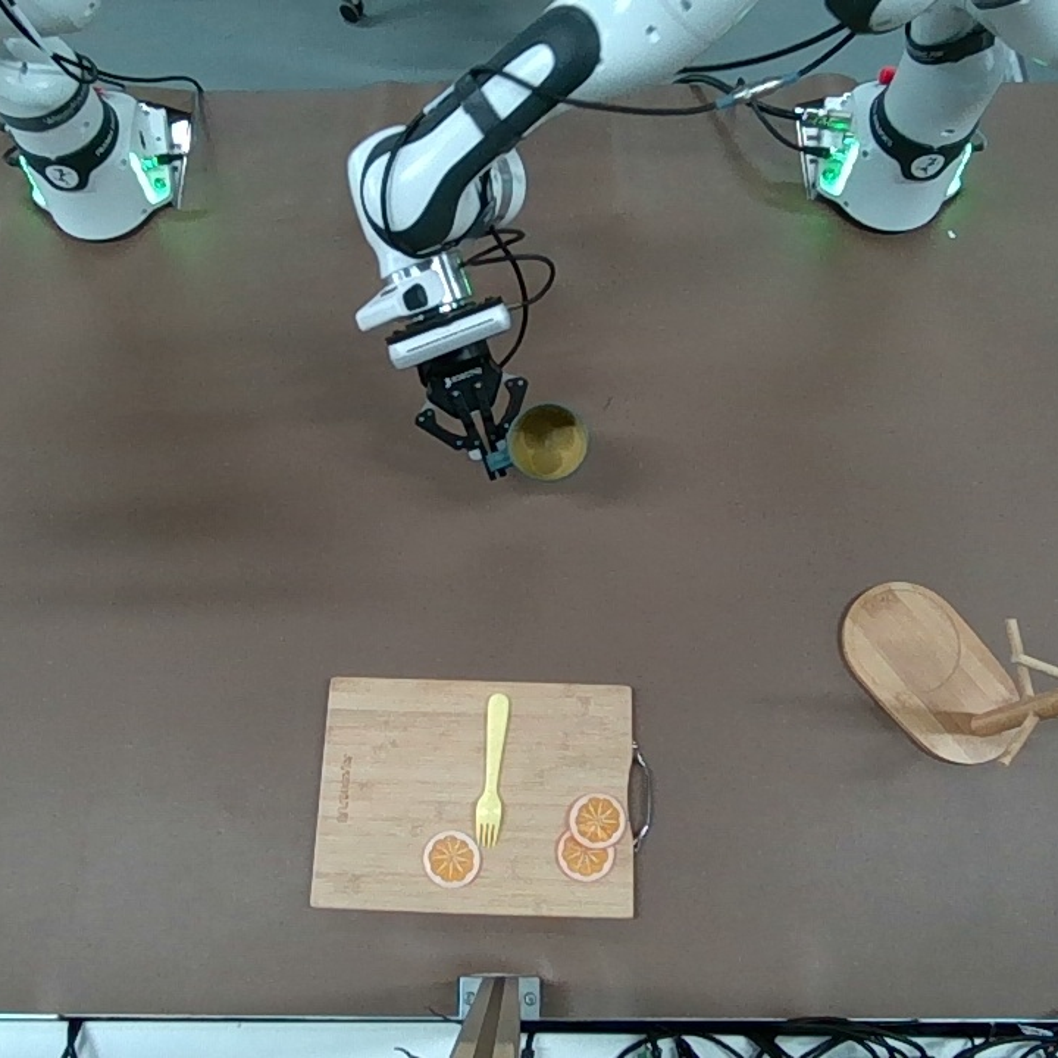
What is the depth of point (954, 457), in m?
1.164
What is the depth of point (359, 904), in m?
0.983
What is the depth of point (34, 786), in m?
1.044
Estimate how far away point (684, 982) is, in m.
0.964
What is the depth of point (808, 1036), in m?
0.955
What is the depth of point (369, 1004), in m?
0.964
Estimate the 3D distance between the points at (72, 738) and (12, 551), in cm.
24.2
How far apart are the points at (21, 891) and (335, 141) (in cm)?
101.4
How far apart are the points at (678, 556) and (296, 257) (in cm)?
63.6
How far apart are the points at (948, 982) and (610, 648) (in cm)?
46.5
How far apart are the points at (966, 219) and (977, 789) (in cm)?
73.4
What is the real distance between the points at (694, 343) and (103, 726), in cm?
83.4
